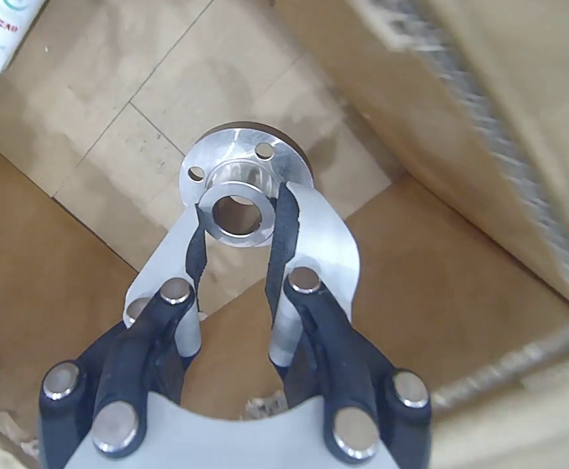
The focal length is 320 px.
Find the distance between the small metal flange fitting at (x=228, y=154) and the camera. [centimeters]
Roughly 12.1 centimeters from the viewpoint.
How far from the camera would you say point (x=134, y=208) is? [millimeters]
I'd estimate 249 millimeters.
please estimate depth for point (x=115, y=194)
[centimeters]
Roughly 24.4 centimeters.
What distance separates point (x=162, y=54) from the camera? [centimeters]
Estimated at 19.7 centimeters.
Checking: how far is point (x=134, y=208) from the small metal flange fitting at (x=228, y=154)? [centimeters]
Straight line: 16.5 centimeters.
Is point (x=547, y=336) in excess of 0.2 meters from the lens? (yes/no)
no
